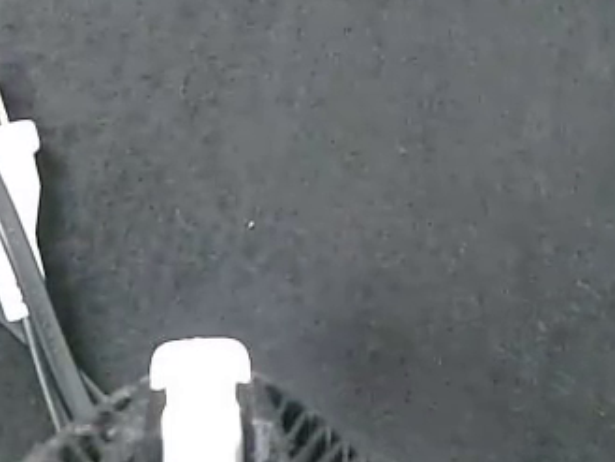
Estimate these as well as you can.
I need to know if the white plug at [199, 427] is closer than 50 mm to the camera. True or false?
False
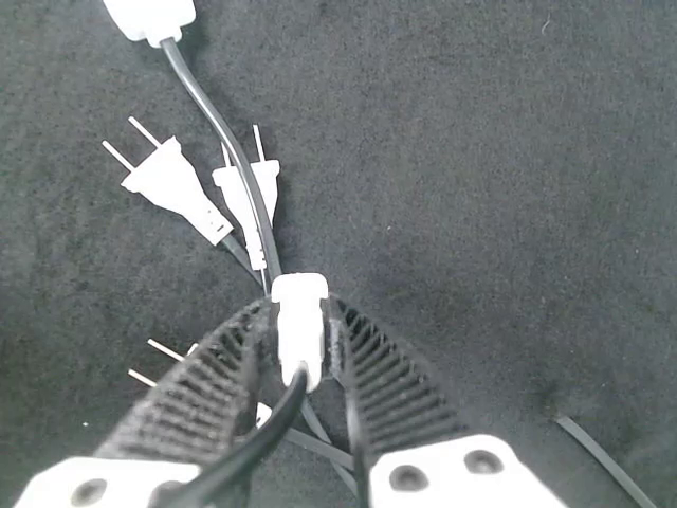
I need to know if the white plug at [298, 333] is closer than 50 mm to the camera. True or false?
False
